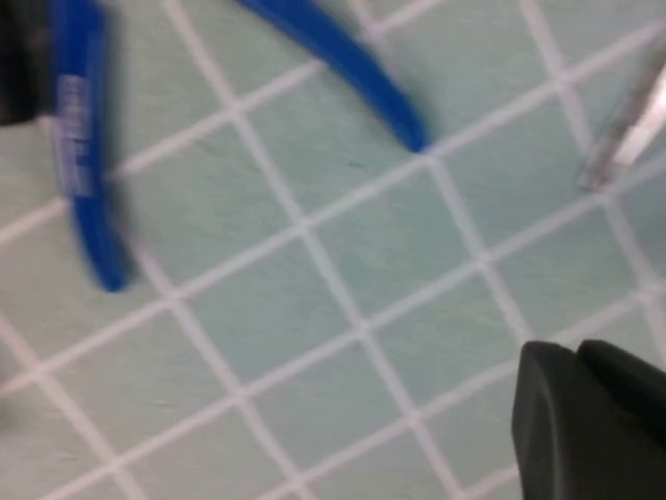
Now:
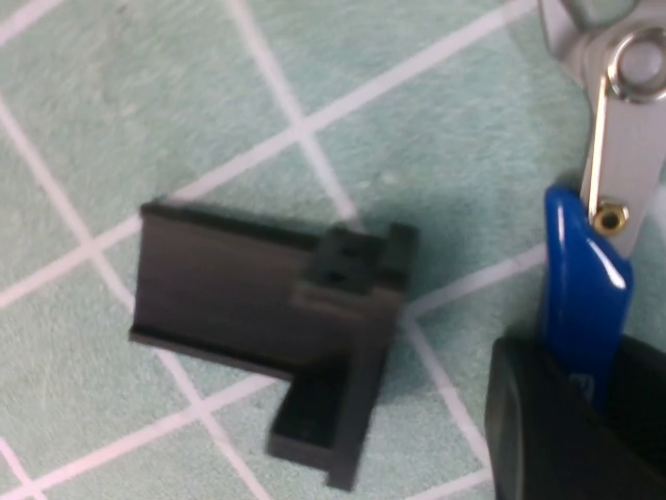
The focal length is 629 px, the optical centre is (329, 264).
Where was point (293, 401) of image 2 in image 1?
out of view
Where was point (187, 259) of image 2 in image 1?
out of view
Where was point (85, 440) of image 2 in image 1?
out of view
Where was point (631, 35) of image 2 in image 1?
out of view
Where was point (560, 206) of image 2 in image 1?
out of view
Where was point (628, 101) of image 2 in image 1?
out of view
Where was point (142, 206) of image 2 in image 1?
out of view
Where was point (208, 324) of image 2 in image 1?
out of view
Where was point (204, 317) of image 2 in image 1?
out of view
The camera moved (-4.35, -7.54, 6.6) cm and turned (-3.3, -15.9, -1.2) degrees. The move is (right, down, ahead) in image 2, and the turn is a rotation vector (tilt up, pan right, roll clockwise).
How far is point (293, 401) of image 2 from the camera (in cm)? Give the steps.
Match in image 1: out of view, so can't triangulate
Depth ≈ 11.6 cm
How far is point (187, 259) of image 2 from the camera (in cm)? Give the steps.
Match in image 1: out of view, so can't triangulate
Depth ≈ 12.2 cm
